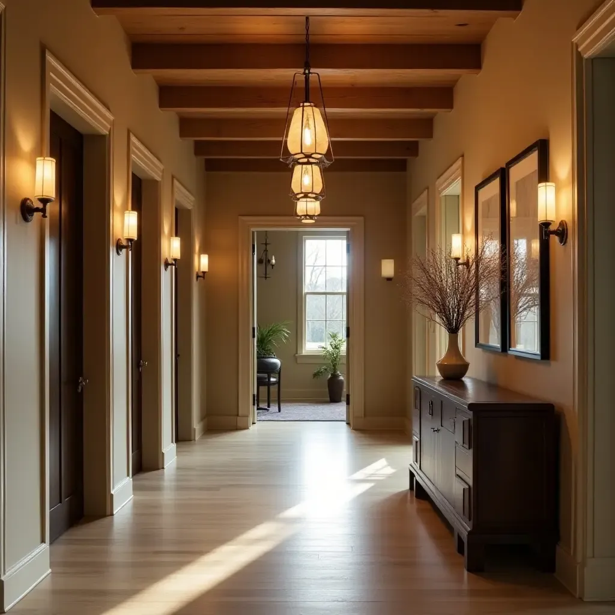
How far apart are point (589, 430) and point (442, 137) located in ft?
12.6

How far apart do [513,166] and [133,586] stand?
3.26 meters

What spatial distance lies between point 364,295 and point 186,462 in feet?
10.7

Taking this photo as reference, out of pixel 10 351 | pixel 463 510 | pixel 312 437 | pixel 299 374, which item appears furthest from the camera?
pixel 299 374

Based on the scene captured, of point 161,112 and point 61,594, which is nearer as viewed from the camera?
point 61,594

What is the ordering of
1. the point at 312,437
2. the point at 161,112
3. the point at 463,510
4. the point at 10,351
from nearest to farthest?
the point at 10,351 < the point at 463,510 < the point at 161,112 < the point at 312,437

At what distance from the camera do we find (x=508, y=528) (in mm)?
3465

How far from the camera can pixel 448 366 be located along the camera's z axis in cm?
465

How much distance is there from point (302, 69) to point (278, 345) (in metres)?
6.66

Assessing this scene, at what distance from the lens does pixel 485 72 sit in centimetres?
487

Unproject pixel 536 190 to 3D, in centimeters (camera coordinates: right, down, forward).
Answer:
(130, -66, 370)

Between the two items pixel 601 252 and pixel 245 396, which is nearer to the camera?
pixel 601 252

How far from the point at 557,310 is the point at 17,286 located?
274cm

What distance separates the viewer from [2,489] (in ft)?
9.64

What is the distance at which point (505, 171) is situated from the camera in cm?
427

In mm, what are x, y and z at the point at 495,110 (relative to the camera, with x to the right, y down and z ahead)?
(1324, -1383, 4598)

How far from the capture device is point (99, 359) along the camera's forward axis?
4418mm

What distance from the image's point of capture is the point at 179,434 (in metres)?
7.35

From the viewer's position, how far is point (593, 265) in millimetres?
3174

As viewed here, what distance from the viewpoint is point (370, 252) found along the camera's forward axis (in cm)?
835

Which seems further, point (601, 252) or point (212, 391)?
point (212, 391)

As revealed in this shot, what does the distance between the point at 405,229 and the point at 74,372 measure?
5078 mm

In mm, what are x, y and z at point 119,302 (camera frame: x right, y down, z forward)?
(-1366, -33, 4742)
